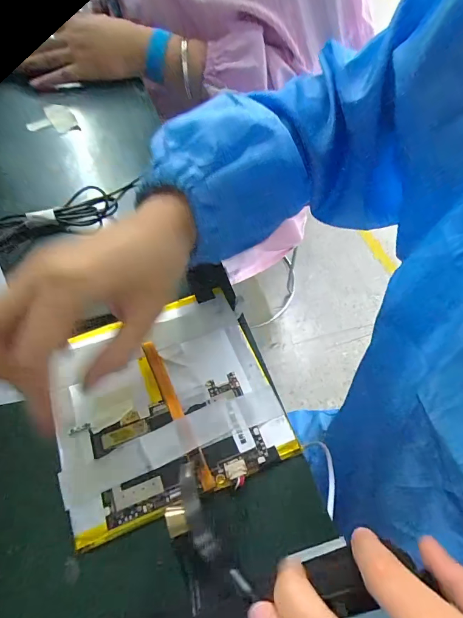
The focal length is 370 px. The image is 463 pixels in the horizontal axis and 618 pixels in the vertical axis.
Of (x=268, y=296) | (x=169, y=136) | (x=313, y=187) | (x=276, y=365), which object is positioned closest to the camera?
(x=169, y=136)

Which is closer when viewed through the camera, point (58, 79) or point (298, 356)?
point (58, 79)

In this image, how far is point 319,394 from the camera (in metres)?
0.984

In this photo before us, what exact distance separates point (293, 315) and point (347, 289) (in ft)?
0.657

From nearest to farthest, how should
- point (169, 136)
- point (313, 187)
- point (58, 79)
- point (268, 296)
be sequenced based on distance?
1. point (169, 136)
2. point (313, 187)
3. point (58, 79)
4. point (268, 296)

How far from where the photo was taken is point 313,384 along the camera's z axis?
0.996 meters

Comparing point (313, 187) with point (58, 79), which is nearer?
point (313, 187)

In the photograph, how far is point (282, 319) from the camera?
1138 millimetres

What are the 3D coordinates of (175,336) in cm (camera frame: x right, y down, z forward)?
(-3.8, 1.9, 25.3)

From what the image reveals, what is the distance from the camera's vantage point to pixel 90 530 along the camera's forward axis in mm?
193

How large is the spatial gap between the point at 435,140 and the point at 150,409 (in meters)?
0.247

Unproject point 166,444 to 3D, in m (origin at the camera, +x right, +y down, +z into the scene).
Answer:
(-0.037, 0.077, 0.212)

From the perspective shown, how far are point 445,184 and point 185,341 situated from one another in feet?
0.652

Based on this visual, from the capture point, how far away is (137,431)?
21.8cm

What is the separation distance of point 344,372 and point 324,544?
2.811 feet

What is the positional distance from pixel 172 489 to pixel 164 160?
0.621ft

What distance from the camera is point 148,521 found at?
196 mm

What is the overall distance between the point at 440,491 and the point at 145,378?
19.6 centimetres

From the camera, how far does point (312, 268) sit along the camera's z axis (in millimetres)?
1205

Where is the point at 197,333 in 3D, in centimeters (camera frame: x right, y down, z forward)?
(-2.4, 1.6, 25.6)

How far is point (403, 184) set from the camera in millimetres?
292

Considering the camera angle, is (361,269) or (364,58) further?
(361,269)

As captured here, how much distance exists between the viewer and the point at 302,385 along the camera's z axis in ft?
3.272
